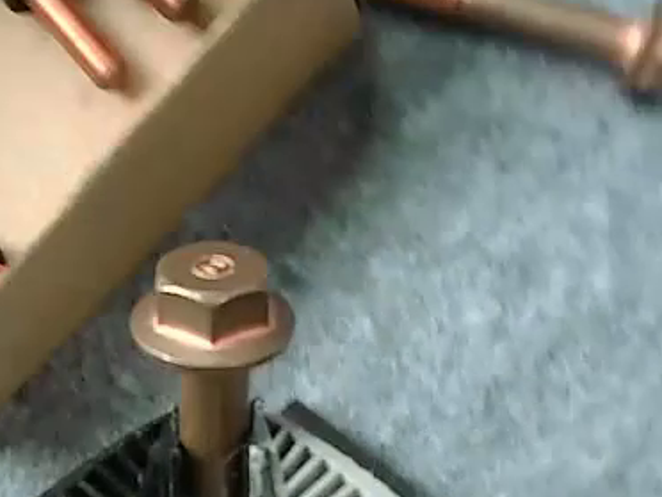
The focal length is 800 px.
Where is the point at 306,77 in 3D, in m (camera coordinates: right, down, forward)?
(-0.006, -0.041, 0.199)

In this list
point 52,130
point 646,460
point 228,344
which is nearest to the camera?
point 228,344

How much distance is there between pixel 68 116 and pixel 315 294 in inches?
3.22

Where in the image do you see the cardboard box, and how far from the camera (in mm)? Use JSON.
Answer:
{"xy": [150, 123], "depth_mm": 155}

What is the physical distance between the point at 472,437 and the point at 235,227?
77mm

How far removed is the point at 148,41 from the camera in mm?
209

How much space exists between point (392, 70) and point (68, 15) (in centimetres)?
8.2

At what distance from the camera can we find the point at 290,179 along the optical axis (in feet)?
0.662

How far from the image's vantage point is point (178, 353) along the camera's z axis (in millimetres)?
99

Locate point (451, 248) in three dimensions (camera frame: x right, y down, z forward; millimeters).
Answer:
(28, 0, 194)

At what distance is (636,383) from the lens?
0.184 metres

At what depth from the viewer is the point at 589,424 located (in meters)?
0.184

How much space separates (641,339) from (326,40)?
0.097m

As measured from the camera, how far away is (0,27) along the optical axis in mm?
217

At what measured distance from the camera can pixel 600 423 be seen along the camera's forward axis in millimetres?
184

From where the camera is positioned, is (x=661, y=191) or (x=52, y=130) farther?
(x=52, y=130)

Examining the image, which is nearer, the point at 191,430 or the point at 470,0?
the point at 191,430

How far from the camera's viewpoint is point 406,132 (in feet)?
0.651
